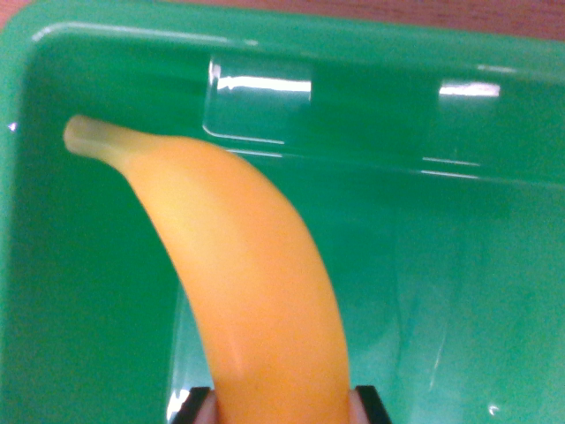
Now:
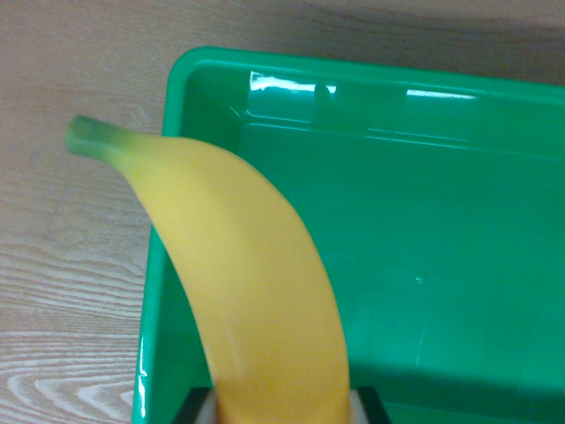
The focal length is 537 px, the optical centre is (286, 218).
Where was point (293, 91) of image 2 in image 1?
[275, 91]
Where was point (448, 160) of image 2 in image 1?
[549, 210]
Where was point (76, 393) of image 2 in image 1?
out of view
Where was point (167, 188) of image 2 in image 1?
moved
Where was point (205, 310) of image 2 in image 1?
moved
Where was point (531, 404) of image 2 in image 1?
out of view
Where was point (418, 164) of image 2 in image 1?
[495, 217]
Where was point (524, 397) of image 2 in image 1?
out of view
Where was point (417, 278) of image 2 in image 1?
[492, 409]
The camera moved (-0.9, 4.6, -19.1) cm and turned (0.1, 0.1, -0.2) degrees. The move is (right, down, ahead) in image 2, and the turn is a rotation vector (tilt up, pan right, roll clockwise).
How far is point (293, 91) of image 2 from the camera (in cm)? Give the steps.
In image 1: (275, 91)
Lens distortion: small
Corrected for the turn = (275, 91) rotated by (-0.1, -0.1, 0.2) degrees = (275, 92)
Parallax in x = 275 - 293 = -18 px
Pixels from centre = 275 - 286 = -11 px
Depth = (focal length * move right - pixels from centre * move ahead) / parallax = (537 * (-0.9) - (-11) * (-19.1)) / (-18) = (-483.3 - 210.1) / (-18) = -693.4 / (-18) = 38.5 cm
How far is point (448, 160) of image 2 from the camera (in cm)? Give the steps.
In image 1: (549, 210)
Lens distortion: small
Corrected for the turn = (549, 210) rotated by (-0.1, -0.1, 0.2) degrees = (548, 212)
Parallax in x = 548 - 448 = 100 px
Pixels from centre = 548 - 286 = 262 px
Depth = (focal length * move right - pixels from centre * move ahead) / parallax = (537 * (-0.9) - 262 * (-19.1)) / 100 = (-483.3 - (-5004.2)) / 100 = 4520.9 / 100 = 45.2 cm
